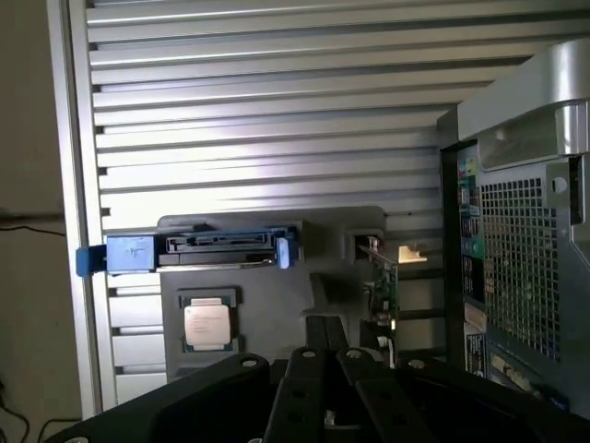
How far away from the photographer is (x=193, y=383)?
9.3 cm

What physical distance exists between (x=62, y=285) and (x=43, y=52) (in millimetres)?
774

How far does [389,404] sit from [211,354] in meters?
0.294

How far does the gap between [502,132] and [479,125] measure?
0.68 inches

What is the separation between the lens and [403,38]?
339 millimetres

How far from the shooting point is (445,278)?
338 millimetres

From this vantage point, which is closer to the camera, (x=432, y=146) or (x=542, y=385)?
(x=542, y=385)

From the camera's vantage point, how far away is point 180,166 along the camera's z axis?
351 millimetres

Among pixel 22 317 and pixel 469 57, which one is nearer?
pixel 469 57

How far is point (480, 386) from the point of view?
3.68 inches

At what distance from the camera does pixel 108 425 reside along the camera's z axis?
0.075m

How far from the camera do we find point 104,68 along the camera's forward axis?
34.8 centimetres

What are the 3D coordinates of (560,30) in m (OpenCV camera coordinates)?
(0.248, -0.182, 0.336)

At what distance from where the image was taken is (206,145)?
349mm

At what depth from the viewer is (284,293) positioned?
0.347 meters

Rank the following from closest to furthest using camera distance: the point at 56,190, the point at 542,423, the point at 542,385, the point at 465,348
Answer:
1. the point at 542,423
2. the point at 542,385
3. the point at 465,348
4. the point at 56,190

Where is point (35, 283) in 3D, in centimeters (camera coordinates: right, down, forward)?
(-87.6, 19.6, 121.4)

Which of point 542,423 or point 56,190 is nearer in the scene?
point 542,423

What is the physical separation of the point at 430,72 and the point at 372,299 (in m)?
0.219

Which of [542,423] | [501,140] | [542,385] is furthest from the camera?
[501,140]

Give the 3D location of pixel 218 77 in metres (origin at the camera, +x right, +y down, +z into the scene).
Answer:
(-0.073, -0.142, 0.345)

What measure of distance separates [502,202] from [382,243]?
0.305ft

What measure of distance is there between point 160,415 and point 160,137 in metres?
0.314
